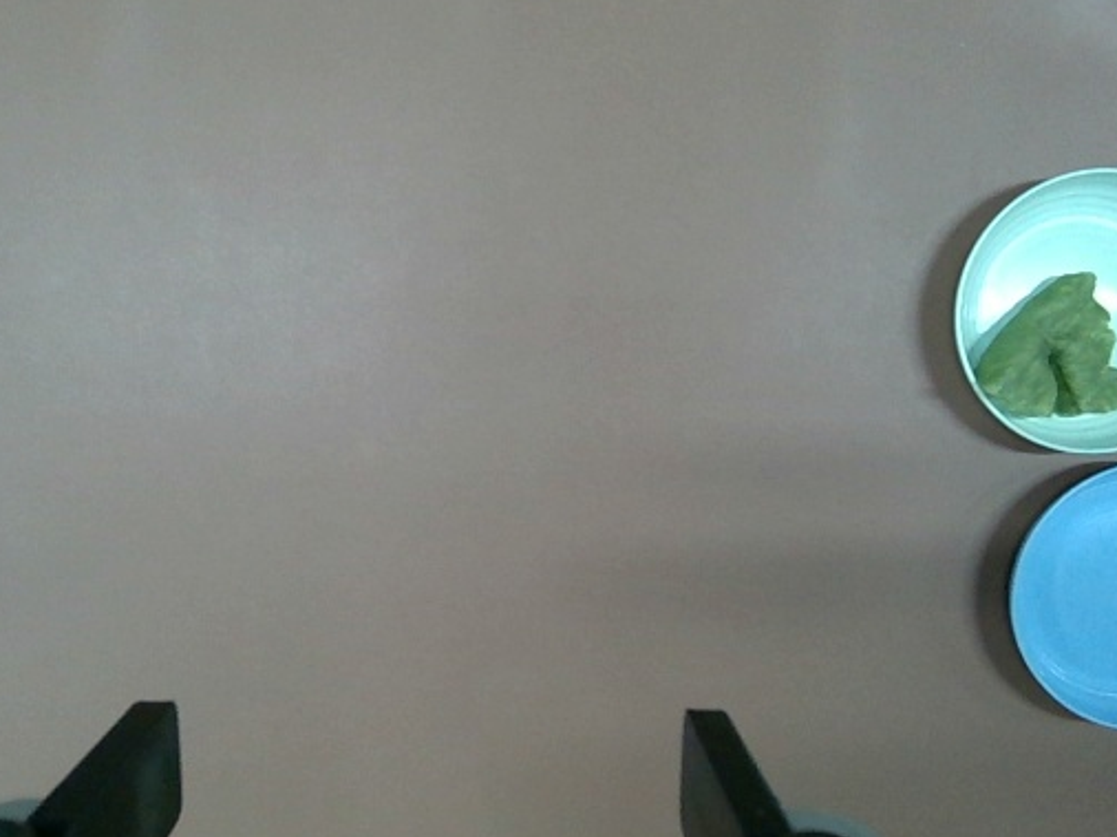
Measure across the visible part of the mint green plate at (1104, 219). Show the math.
Actual span ≈ 19.4 cm
Edges: (1069, 175), (1069, 451)
Span in pixels = 451 − 175 = 276 px
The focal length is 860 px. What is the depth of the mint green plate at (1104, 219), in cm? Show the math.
Depth = focal length × actual span / span in pixels = 860 × 19.4 / 276 = 60.4 cm
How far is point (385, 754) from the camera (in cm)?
64.6
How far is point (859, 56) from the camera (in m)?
0.608
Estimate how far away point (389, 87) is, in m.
0.613
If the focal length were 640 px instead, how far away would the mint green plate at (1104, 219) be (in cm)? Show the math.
Depth = focal length × actual span / span in pixels = 640 × 19.4 / 276 = 45.0 cm
